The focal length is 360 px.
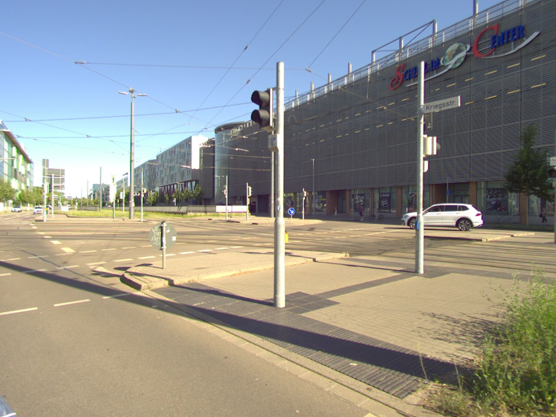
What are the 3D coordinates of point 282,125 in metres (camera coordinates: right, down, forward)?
(0.06, -1.15, 5.12)

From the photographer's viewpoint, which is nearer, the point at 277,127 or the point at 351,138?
the point at 277,127

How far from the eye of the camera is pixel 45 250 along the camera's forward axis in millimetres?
12063

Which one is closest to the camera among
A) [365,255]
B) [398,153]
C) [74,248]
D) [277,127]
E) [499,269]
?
[277,127]

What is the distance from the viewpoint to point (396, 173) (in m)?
52.2

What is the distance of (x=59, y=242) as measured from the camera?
14.0m

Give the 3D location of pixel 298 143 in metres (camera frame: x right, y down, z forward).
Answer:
(4.07, -12.76, 72.88)

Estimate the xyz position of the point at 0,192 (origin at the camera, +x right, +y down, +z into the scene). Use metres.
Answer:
(-56.30, -3.14, 71.09)

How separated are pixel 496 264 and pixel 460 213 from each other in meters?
14.2

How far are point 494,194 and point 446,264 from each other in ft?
123

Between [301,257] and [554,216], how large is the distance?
123 feet

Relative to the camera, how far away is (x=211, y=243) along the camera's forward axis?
46.6 ft

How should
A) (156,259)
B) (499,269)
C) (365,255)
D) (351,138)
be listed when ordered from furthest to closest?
(351,138) > (365,255) > (156,259) > (499,269)

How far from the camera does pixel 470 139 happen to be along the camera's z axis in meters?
43.0

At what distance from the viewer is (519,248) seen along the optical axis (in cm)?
1321

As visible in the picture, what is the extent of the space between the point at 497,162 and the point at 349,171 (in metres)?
23.5

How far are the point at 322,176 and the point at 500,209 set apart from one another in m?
31.1

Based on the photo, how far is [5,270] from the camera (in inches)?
327

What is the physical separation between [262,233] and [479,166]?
32379 mm

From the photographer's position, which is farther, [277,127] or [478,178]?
[478,178]

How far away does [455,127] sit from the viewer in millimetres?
44360

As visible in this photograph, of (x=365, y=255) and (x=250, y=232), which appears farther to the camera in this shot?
(x=250, y=232)

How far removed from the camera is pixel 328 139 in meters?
64.2
